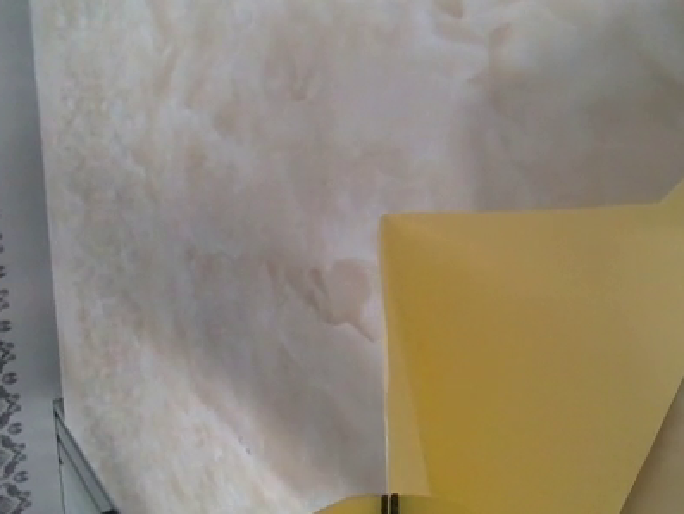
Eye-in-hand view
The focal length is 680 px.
Q1. Please tell me the depth of the paper near (560, 356) as seen from the camera. Measure in cm. Reply in plain English.
A1. The paper near (560, 356) is at a depth of 14.5 centimeters.

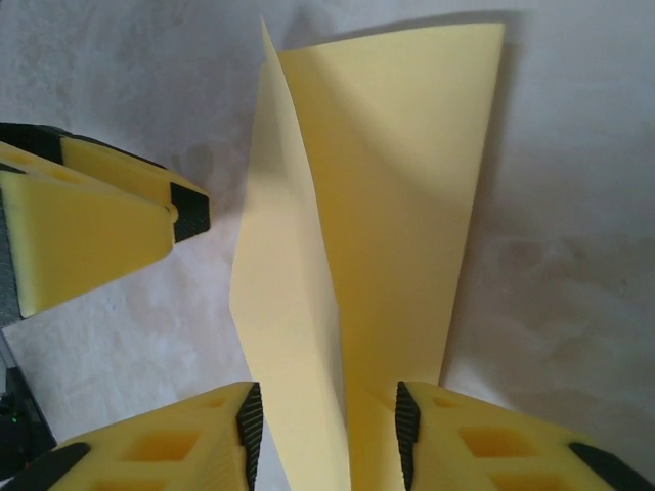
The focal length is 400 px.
Q2. Please tell me the depth of the paper near (389, 205) as seen from the camera. Measure in cm. Reply in plain English.
A2. The paper near (389, 205) is at a depth of 11.9 centimeters.

